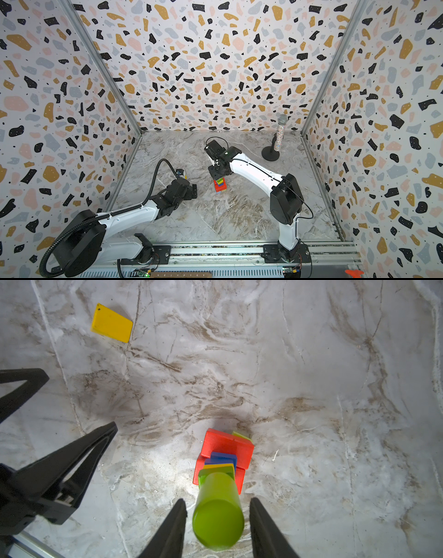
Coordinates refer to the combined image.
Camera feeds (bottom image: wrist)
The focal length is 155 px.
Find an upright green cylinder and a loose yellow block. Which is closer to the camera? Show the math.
Upright green cylinder: pixel (218, 521), depth ≈ 8.7 cm
Loose yellow block: pixel (111, 323), depth ≈ 20.7 cm
Comparison: 8.7 < 20.7
Closer to the camera: upright green cylinder
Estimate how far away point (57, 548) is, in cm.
24.7
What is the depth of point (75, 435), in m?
0.235
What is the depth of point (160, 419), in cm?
23.0
